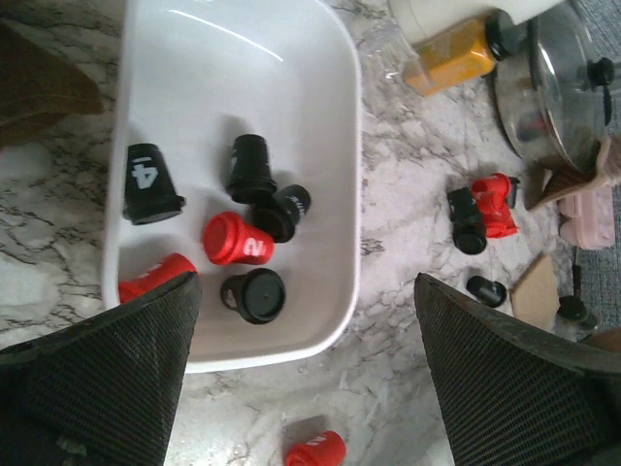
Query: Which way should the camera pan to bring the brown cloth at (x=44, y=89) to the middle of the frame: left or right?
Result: Left
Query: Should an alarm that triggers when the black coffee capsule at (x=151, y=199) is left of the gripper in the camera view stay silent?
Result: No
